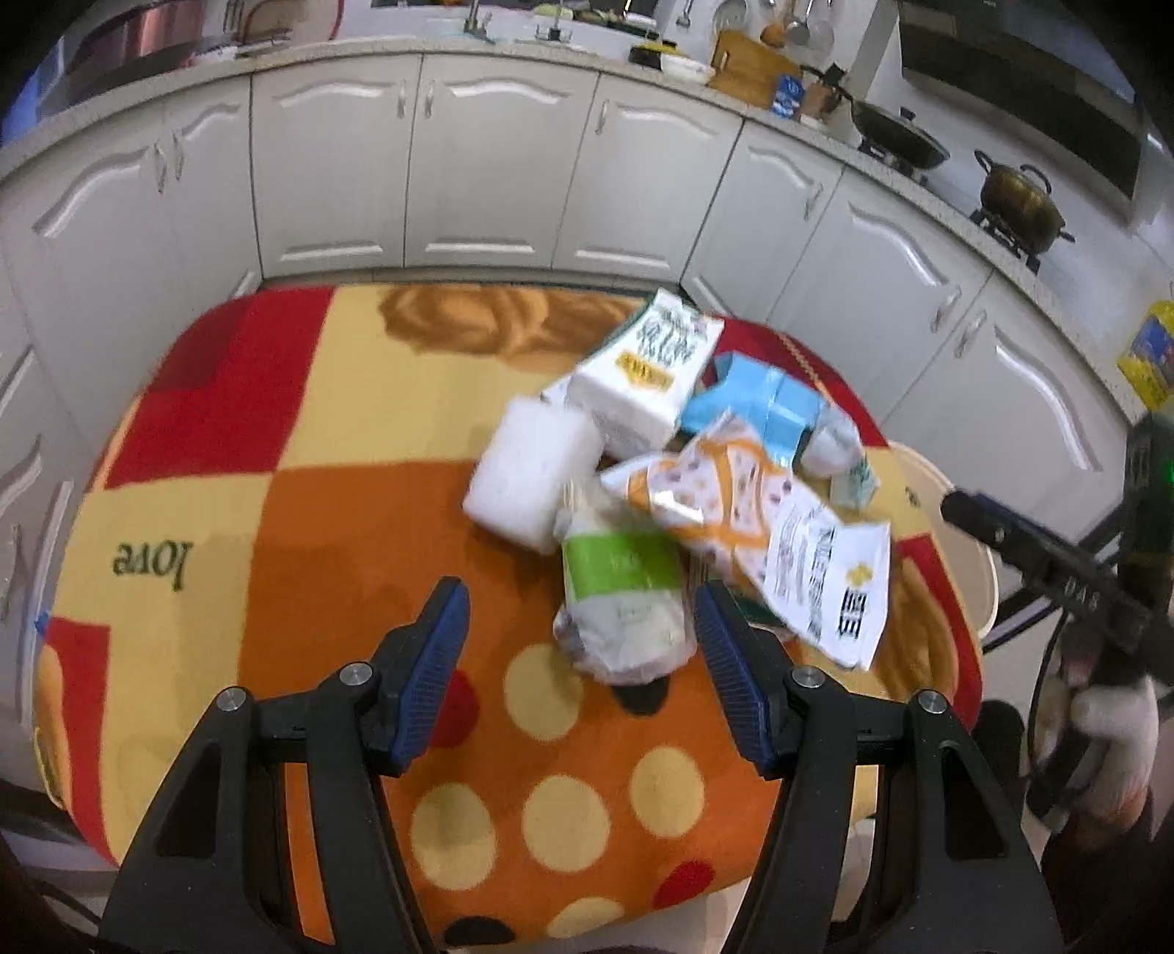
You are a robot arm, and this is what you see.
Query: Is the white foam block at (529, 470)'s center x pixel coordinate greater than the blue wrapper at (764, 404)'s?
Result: no
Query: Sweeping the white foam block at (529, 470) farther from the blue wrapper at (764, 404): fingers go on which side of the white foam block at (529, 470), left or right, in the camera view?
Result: right
